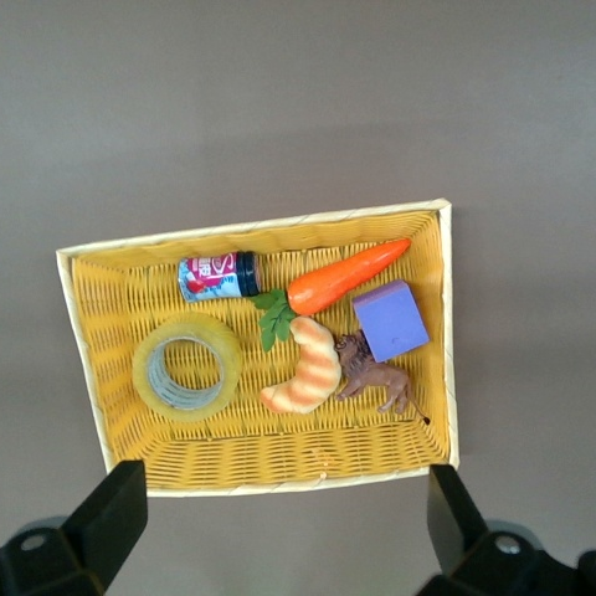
Suppose a caption reads 'the tape at column 186, row 366 appears on the right side of the striped croissant toy at column 302, row 369'. Is the caption correct? No.
Going left to right through the image, is the striped croissant toy at column 302, row 369 the first of the striped croissant toy at column 302, row 369 and the tape at column 186, row 366 you would count? No.
